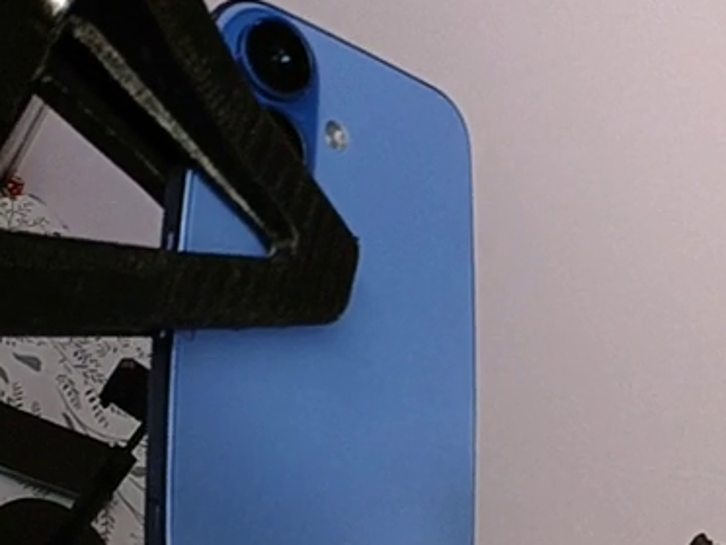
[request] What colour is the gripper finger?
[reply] Black
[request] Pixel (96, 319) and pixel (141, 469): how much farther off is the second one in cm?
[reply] 50.2
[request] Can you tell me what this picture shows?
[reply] A black gripper is at the back of a blue smartphone, with a plain pale surface to the right and a leafy patterned surface to the left.
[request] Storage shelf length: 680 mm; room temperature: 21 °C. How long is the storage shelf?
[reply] The storage shelf is 680 mm long.
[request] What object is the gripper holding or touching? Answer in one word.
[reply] Phone
